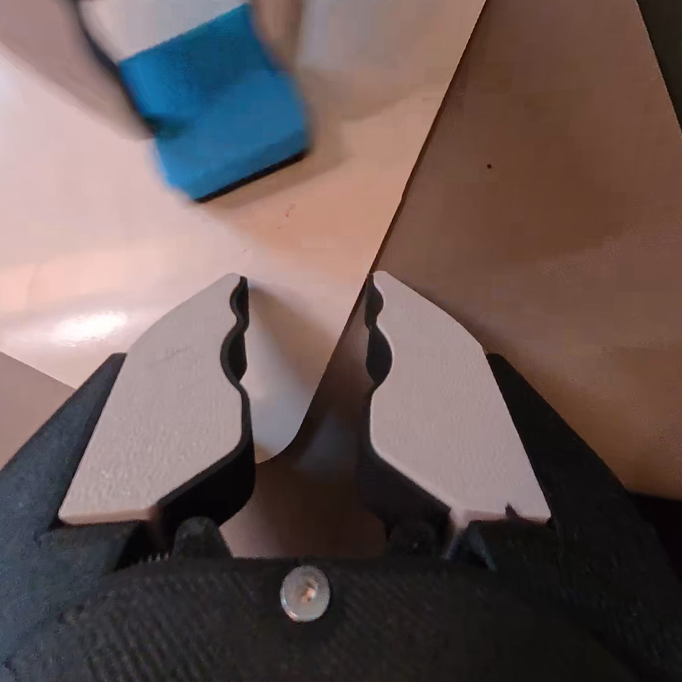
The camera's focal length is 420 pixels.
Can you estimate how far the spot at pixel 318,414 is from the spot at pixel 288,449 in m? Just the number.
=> 0.016
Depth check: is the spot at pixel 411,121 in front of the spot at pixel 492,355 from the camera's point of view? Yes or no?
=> No.
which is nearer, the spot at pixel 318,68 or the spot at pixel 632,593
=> spot at pixel 632,593
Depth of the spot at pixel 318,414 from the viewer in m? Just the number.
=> 0.146
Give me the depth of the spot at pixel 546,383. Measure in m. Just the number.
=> 0.147
